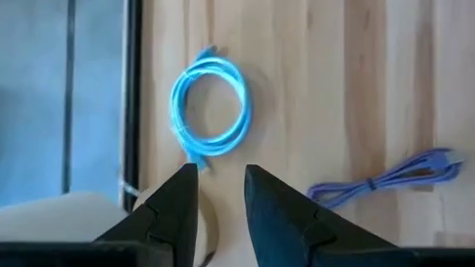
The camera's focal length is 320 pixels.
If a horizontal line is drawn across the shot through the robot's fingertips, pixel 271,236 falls below it.
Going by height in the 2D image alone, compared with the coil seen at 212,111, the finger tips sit lower.
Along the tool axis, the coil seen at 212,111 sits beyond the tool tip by 35.9 cm.
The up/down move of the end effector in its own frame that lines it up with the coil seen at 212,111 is 8.2 cm down.
